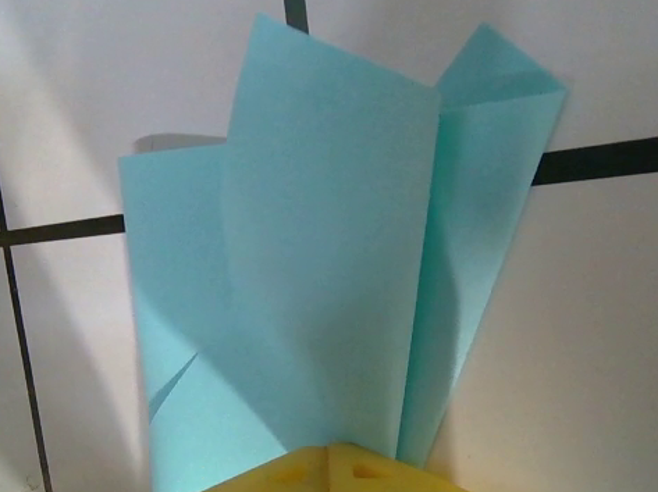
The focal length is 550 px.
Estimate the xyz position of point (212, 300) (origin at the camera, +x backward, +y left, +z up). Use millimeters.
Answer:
(-102, 22, -10)

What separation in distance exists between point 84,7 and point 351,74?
0.223ft

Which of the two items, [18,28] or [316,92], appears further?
[18,28]

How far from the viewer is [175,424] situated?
112 millimetres

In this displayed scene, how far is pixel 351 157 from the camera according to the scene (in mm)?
82

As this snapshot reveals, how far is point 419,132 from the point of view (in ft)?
0.25

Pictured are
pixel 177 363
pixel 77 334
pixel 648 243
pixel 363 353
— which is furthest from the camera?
pixel 77 334

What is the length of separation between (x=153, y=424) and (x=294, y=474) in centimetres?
5.0

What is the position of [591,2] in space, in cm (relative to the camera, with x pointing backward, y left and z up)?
(-6.6, -3.1, 2.9)

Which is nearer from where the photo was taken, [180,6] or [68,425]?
[180,6]

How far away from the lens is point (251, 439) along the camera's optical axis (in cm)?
10.2

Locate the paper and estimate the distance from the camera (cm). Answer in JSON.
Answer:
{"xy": [330, 242], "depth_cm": 8.6}

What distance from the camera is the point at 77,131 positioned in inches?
4.76

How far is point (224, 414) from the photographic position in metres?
0.10

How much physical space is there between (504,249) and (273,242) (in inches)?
1.46

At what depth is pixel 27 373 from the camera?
145 mm

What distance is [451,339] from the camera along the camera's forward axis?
7.9 cm

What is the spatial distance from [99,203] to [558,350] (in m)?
0.10
